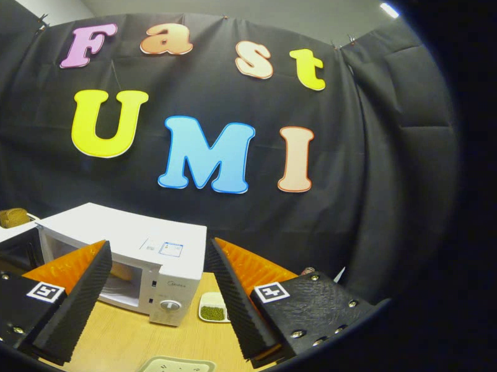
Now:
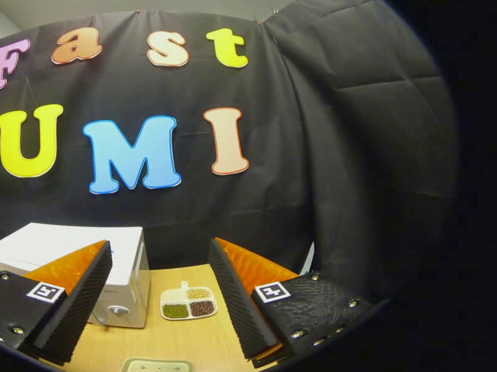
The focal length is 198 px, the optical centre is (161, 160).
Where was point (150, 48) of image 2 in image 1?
[238, 56]
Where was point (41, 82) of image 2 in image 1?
[126, 68]
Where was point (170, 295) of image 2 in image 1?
[210, 297]
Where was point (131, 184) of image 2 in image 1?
[200, 184]
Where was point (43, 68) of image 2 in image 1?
[130, 55]
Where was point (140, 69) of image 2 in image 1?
[226, 74]
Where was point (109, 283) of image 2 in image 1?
[179, 276]
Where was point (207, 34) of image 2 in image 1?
[291, 52]
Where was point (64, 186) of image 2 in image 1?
[133, 172]
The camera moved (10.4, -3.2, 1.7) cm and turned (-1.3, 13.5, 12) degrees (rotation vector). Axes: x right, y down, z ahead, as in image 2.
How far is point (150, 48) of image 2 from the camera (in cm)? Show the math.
In image 1: (238, 56)
Lens distortion: too large to triangulate
Estimated depth ~ 73.6 cm
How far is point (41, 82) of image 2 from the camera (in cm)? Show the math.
In image 1: (126, 68)
Lens distortion: too large to triangulate
Estimated depth ~ 67.5 cm
